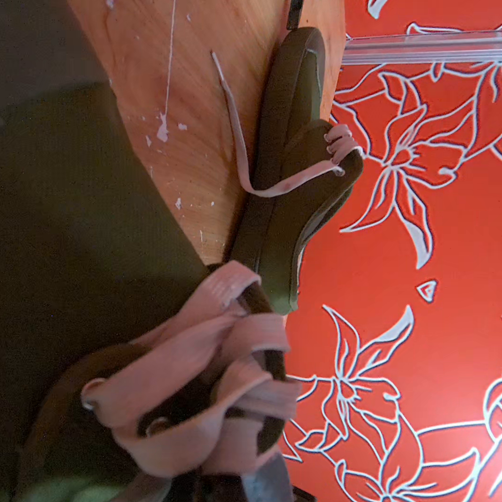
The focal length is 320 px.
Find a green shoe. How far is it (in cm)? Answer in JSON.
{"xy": [284, 215], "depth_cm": 26.8}
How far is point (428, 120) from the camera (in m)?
0.64
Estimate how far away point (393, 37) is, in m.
0.64
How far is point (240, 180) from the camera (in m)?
0.26
